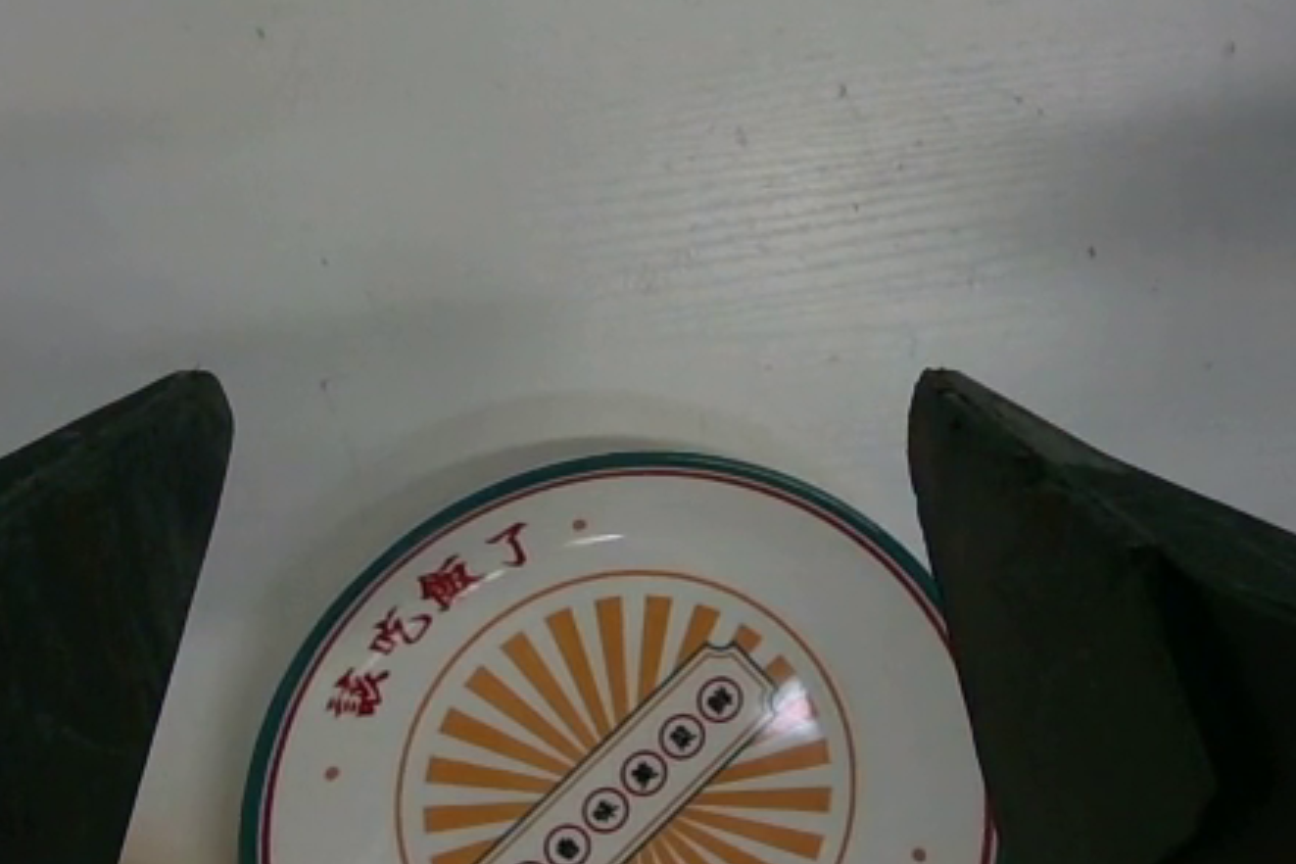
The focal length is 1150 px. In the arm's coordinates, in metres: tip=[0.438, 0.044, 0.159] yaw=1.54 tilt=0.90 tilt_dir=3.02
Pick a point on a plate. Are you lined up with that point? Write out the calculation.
Plate: at (633, 706)
Where the gripper would land if lowered vertically: (517, 337)
Error right in the image ≈ 0.029 m
Error up in the image ≈ -0.099 m
Image right, in the arm's axes = (cos(yaw), sin(yaw)) = (cos(1.54), sin(1.54)) = (0.031, 1.000)
Image up, in the arm's axes = (-sin(yaw), cos(yaw)) = (-1.000, 0.031)
Move = error right * image right + error up * image up = 0.029 * (0.031, 1.000) + (-0.099) * (-1.000, 0.031) = (0.100, 0.026) m
New position = tip + move = (0.438, 0.044) + (0.100, 0.026) = (0.538, 0.070) m
Distance to move = sqrt(0.100^2 + 0.026^2) = 0.103 m
Lined up (within 0.02 m)? 0.103 >= 0.02, so no
